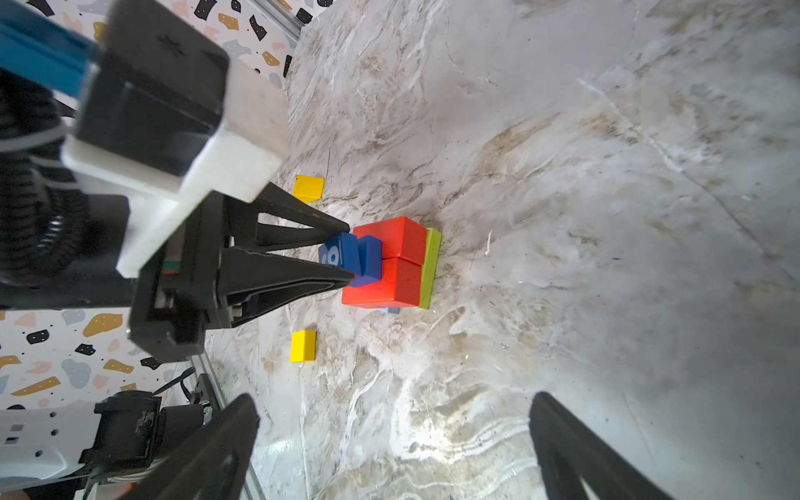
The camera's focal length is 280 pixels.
**Question:** Tell me the along-axis distance from the gripper's tips to the yellow cube near (304, 339). (Unit: cm) Number only.
**Answer:** 17.3

**Question:** You're trying to reach the yellow cube near (304, 339). Move left or right?
**Answer:** left

**Question:** which way to nudge the arm for the green brick near (434, 236), left or right
**Answer:** right

